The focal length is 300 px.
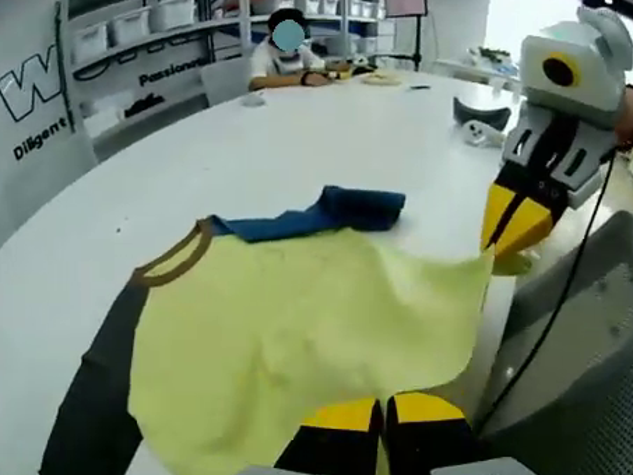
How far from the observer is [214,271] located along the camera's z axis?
0.353m

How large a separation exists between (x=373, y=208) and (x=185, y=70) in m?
2.951

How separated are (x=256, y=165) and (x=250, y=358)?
420 mm

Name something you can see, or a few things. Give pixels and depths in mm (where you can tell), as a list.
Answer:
- grey mesh chair [612, 387]
- white tabletop [375, 134]: 677 mm

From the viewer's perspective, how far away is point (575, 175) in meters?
0.131

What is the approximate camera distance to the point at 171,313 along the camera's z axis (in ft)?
1.005

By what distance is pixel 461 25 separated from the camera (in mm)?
3926

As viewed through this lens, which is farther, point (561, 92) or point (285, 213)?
point (285, 213)

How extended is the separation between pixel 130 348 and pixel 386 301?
0.959ft

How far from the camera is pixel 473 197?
1.438ft

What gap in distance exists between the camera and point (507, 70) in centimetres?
258.9

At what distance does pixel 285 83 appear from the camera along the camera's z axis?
1.301 meters

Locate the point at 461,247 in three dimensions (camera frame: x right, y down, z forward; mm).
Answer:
(186, 12, 348)

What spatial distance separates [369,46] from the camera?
12.151 ft

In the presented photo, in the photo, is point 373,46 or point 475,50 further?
point 373,46

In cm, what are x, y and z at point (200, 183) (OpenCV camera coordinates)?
(-23.2, -10.7, 55.1)

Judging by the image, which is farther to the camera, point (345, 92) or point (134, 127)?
point (134, 127)

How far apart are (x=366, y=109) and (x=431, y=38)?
15.385 feet
